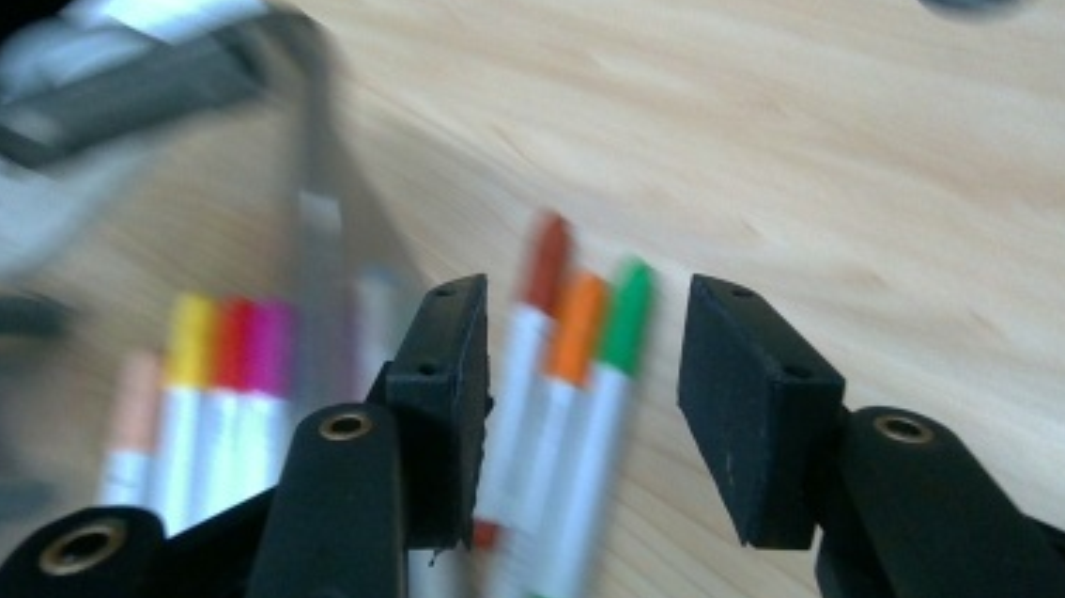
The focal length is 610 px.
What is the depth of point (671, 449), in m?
0.220
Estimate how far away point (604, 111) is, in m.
0.297
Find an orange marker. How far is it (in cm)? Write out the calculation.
Pixel: (581, 308)
Endpoints: (522, 452), (571, 464)
Span in pixels = sqrt((571 - 522)^2 + (464 - 452)^2) = 50 px
True span: about 1.8 cm
Depth = focal length * true span / span in pixels = 610 * 1.8 / 50 = 22.0 cm
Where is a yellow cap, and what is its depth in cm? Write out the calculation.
Pixel: (192, 322)
Endpoints: (187, 384), (196, 294)
Span in pixels = sqrt((196 - 187)^2 + (384 - 294)^2) = 90 px
True span: about 4.1 cm
Depth = focal length * true span / span in pixels = 610 * 4.1 / 90 = 27.8 cm
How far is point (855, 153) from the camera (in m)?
0.254
